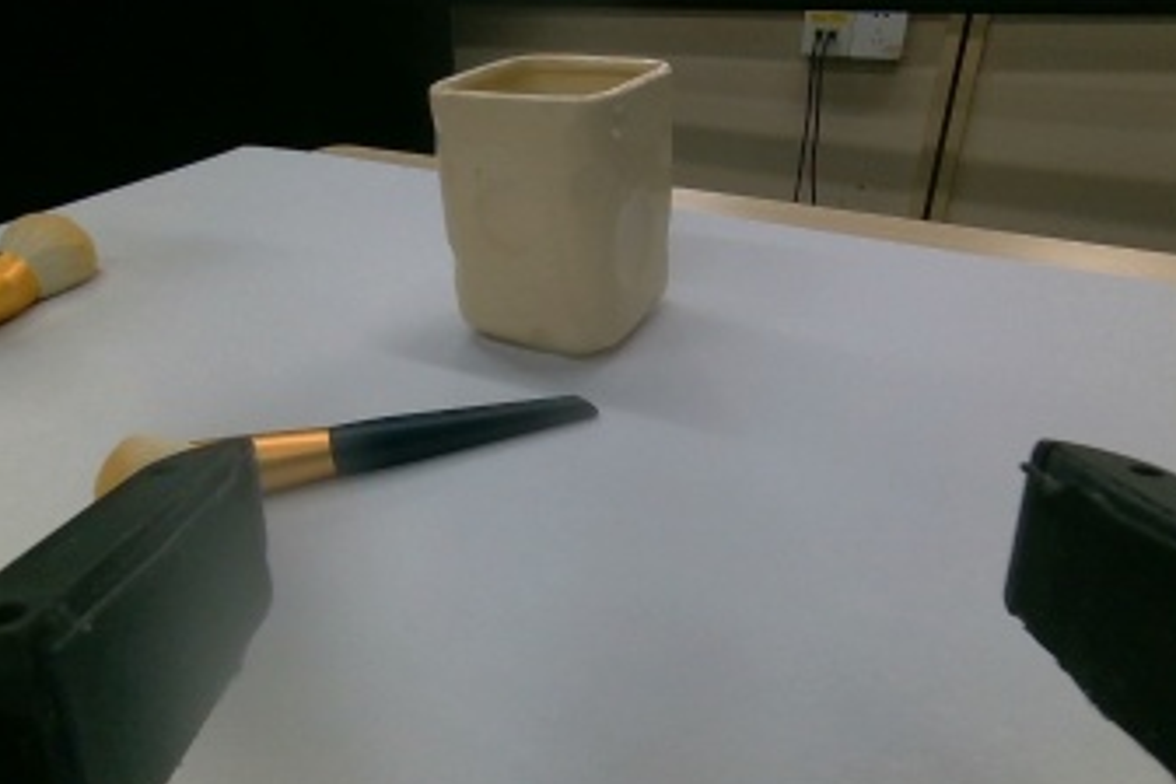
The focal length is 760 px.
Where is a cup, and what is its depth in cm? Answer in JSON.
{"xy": [547, 120], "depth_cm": 27.2}
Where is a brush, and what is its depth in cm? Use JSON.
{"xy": [306, 456], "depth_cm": 26.2}
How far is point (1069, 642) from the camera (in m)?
0.082
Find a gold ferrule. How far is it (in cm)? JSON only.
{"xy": [1, 288], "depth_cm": 38.4}
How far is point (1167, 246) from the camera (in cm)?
126.3
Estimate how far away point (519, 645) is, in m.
0.206
